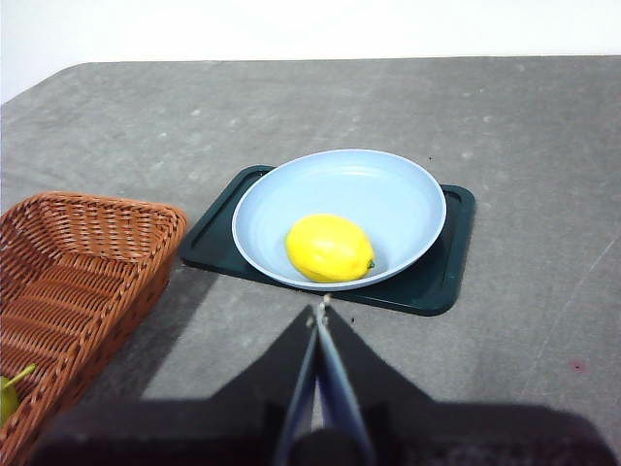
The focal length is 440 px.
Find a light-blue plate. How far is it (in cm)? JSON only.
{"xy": [378, 189], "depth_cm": 44.5}
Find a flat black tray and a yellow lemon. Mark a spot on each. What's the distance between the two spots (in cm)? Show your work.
Flat black tray: at (441, 267), depth ≈ 37.0 cm
Yellow lemon: at (330, 248), depth ≈ 33.7 cm
Offset in the image plane ≈ 9.7 cm
Depth offset = 37.0 - 33.7 = 3.3 cm
Distance = sqrt(offset in the image plane^2 + depth offset^2) = sqrt(9.7^2 + 3.3^2) = 10.2 cm
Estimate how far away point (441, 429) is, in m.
0.054
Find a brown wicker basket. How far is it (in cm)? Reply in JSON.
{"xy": [68, 262], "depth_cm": 43.0}
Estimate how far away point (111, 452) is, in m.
0.053
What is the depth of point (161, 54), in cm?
85.4
